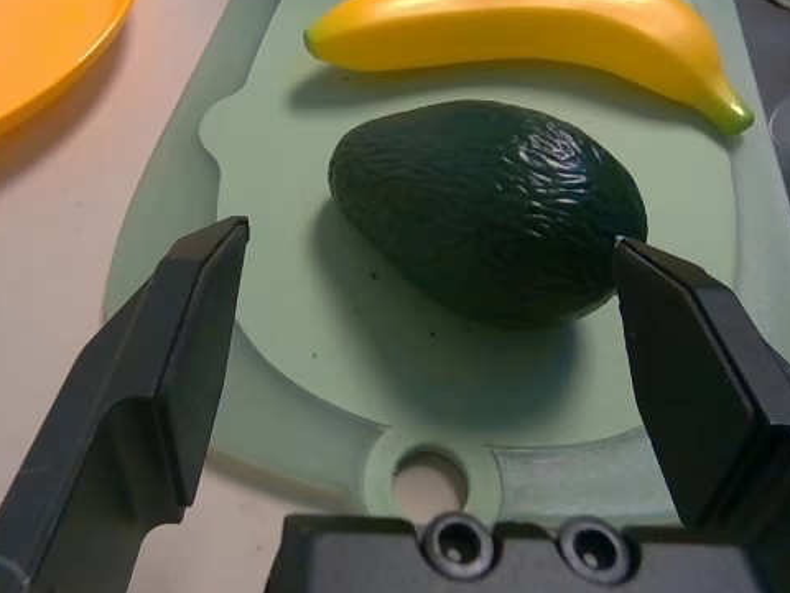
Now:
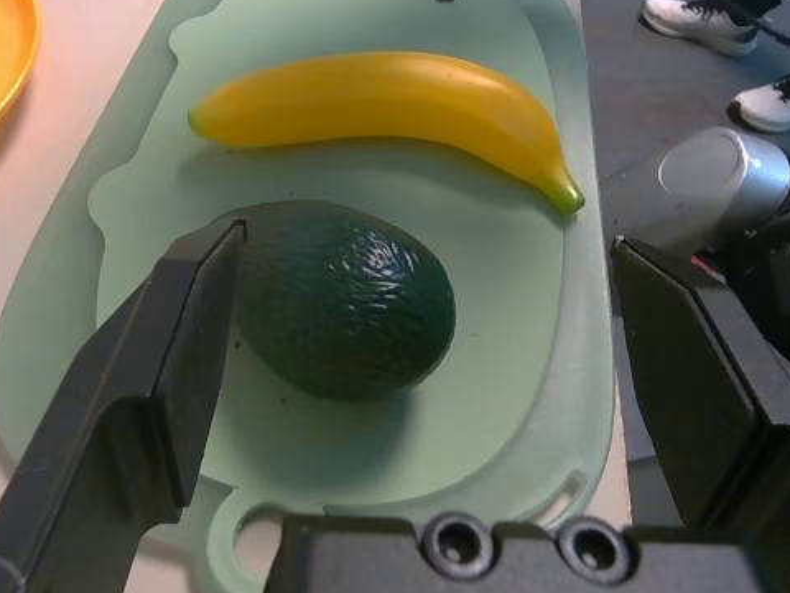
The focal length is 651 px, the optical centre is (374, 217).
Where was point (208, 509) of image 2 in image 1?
[361, 450]
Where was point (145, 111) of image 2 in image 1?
[252, 42]
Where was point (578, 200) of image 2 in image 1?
[746, 117]
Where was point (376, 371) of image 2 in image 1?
[563, 282]
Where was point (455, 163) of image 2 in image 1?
[595, 86]
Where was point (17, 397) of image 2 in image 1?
hidden
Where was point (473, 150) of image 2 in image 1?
[618, 68]
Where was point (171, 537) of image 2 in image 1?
[320, 480]
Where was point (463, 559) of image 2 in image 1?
on the gripper
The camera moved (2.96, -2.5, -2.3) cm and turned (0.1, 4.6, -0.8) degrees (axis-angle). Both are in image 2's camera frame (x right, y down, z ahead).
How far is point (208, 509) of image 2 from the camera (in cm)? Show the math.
Same point in image 1: (361, 450)
Lens distortion: small
Without the rotation = (361, 450) rotated by (-0.1, -4.6, 0.8) degrees = (305, 452)
Shift in x = 305 - 208 = 97 px
Pixels from centre = 305 - 374 = -69 px
Depth = (focal length · move right - pixels from centre · move ahead) / shift = (651 · 2.96 - (-69) · (-2.3)) / 97 = (1926.96 - 158.7) / 97 = 1768.26 / 97 = 18.2 cm
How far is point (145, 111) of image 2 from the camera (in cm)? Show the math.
Same point in image 1: (252, 42)
Lens distortion: small
Without the rotation = (252, 42) rotated by (-0.1, -4.6, 0.8) degrees = (200, 38)
Shift in y = 38 - 111 = -73 px
Pixels from centre = 38 - 217 = -179 px
Depth = (focal length · move down - pixels from centre · move ahead) / shift = (651 · (-2.5) - (-179) · (-2.3)) / (-73) = (-1627.5 - 411.7) / (-73) = -2039.2 / (-73) = 27.9 cm
